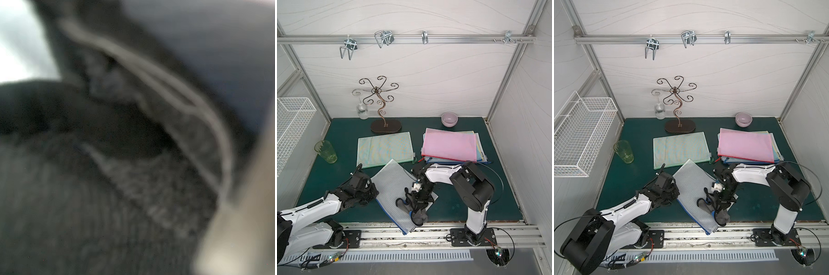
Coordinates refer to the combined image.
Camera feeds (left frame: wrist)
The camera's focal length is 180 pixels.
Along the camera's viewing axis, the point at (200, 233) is 2 inches out.
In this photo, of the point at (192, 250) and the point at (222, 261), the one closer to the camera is the point at (222, 261).
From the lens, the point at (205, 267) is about 2 inches away.
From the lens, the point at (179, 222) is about 2 inches away.
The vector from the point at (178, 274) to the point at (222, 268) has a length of 1 inch.
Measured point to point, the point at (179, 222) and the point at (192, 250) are 1 inch apart.
